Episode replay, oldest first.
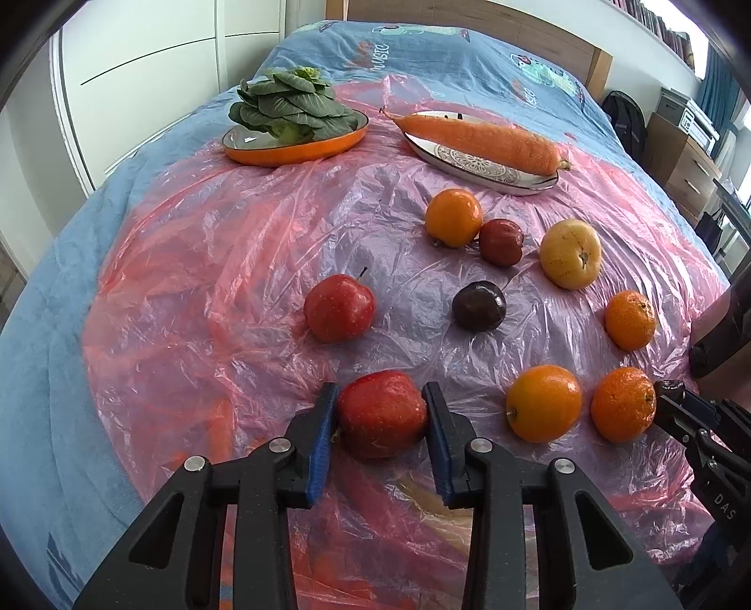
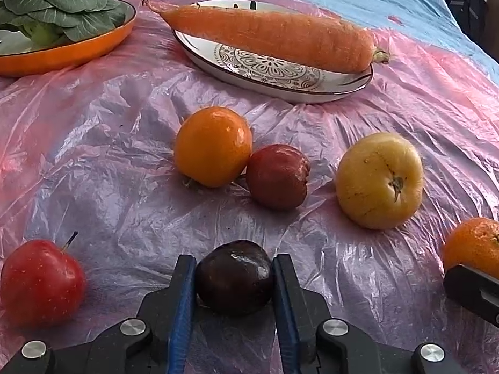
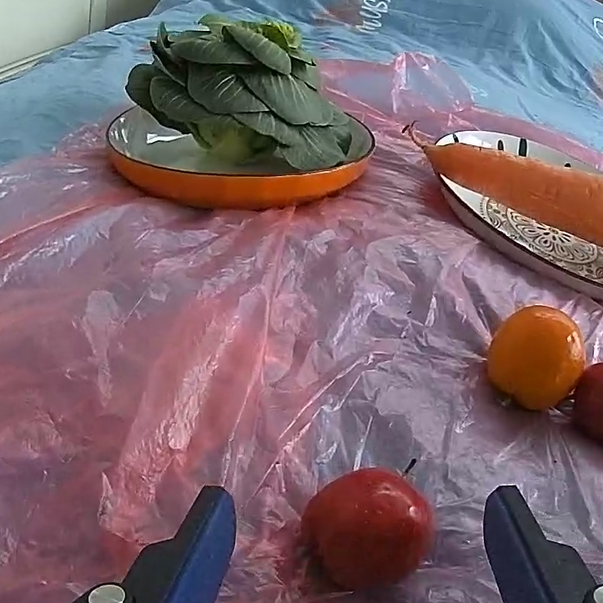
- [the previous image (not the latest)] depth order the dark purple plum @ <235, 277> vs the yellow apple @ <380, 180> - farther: yellow apple
